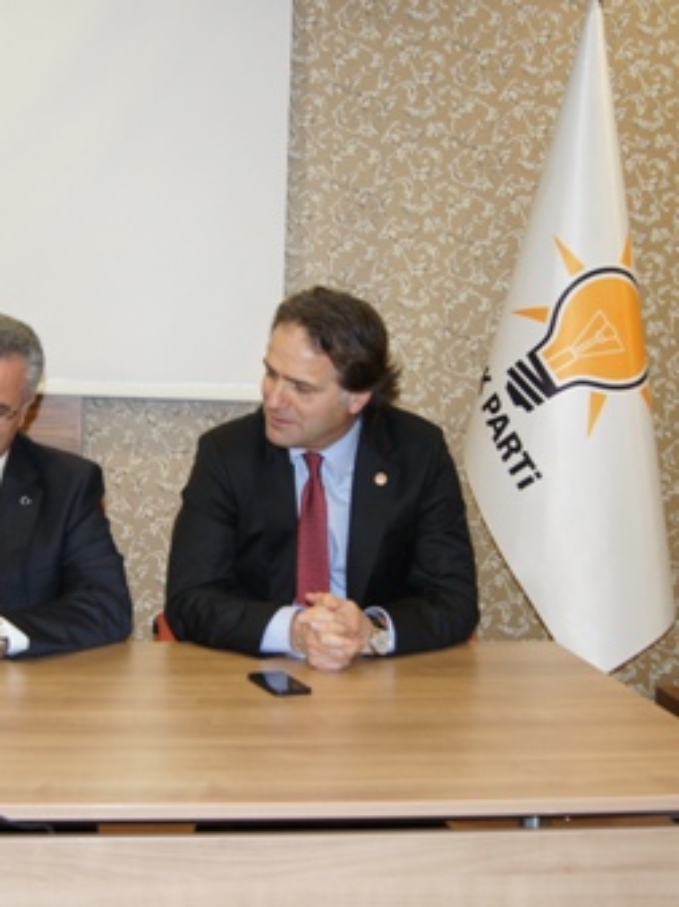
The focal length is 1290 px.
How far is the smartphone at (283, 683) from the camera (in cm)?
190.7
